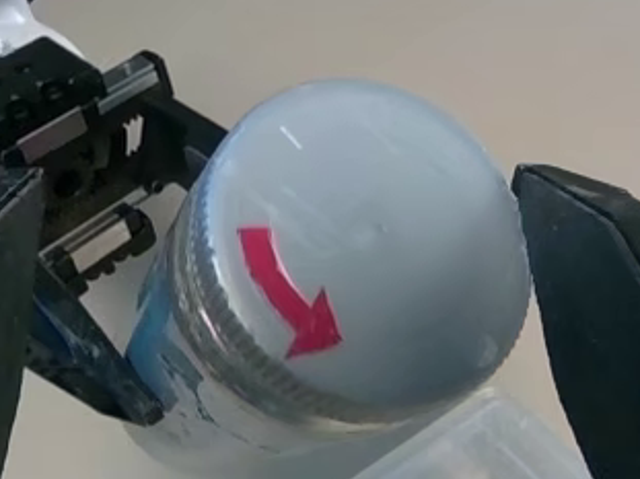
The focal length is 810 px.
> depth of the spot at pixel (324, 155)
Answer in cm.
12.3
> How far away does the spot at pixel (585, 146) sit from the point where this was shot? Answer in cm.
44.9
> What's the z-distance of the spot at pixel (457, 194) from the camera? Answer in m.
0.124
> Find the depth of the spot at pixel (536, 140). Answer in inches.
18.0
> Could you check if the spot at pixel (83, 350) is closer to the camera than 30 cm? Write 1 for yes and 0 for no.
1
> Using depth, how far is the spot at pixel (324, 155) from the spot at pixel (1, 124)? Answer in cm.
13.1
